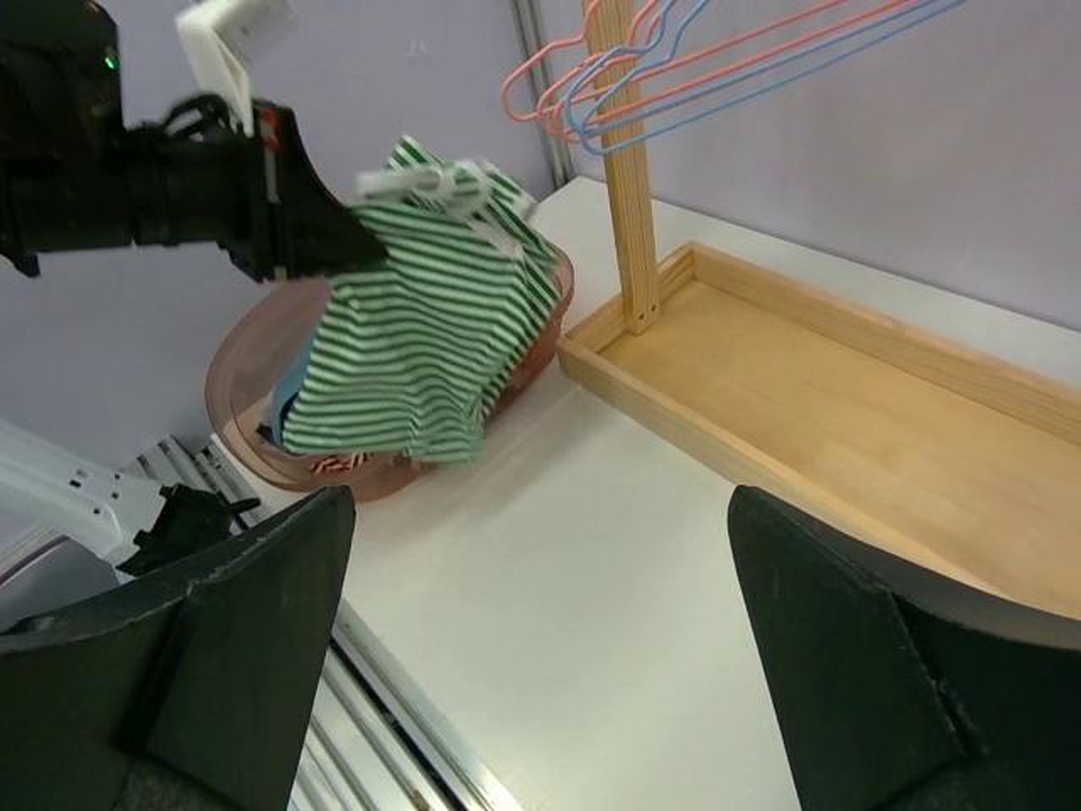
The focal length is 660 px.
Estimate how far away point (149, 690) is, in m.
0.07
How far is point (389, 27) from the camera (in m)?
0.82
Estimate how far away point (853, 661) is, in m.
0.09
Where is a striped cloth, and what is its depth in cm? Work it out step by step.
Location: (426, 330)
Endpoints: (393, 450), (482, 163)
Apparent span = √((482 - 393)² + (450 - 163)²) = 300 px
True span ≈ 24.4 cm
Distance from the camera = focal length · true span / apparent span = 660 · 24.4 / 300 = 53.7 cm
